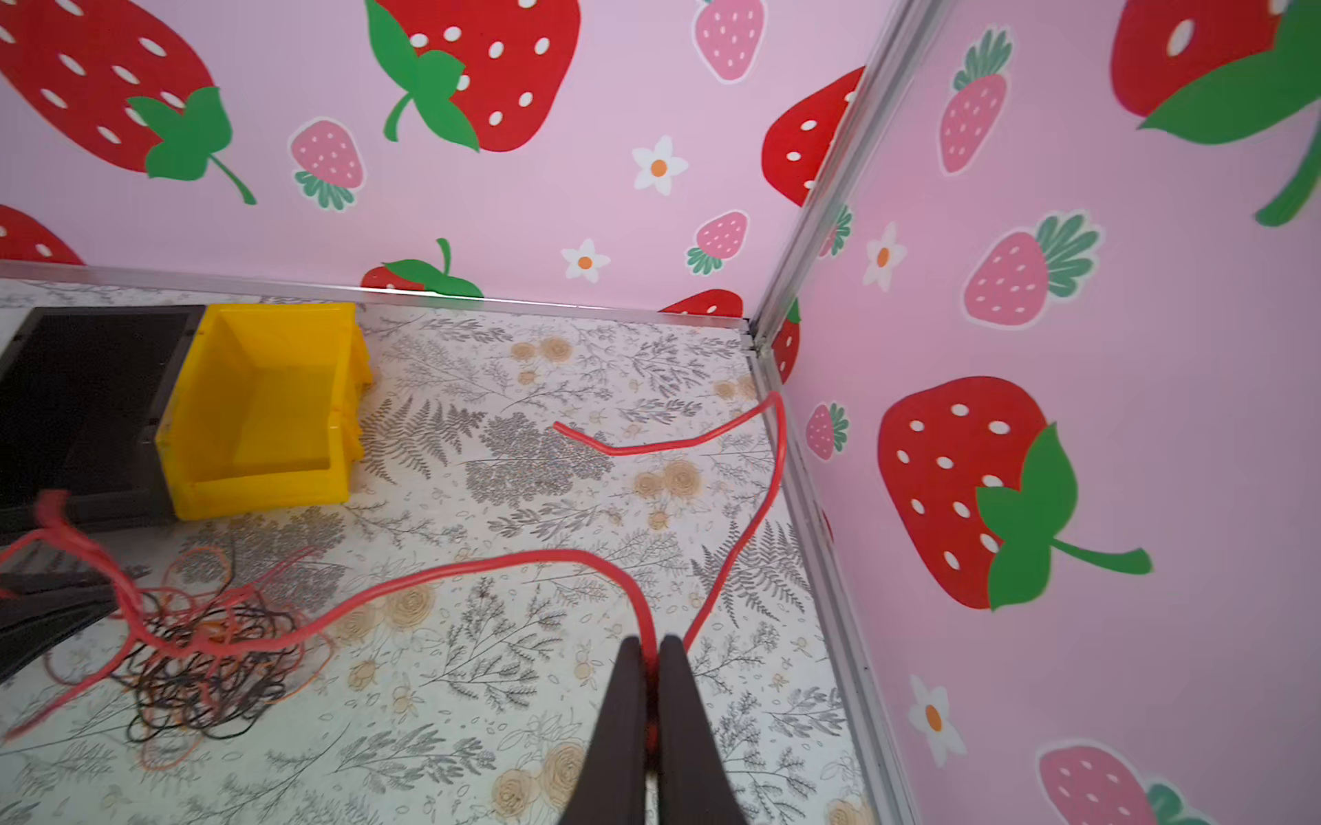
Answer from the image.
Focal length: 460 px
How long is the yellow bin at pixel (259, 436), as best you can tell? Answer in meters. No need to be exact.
roughly 0.18 meters
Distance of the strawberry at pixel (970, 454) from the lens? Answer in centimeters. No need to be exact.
roughly 37 centimeters
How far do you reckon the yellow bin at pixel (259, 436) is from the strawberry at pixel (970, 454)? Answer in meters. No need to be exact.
roughly 0.63 meters
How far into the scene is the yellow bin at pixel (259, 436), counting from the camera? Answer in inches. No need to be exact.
roughly 17 inches
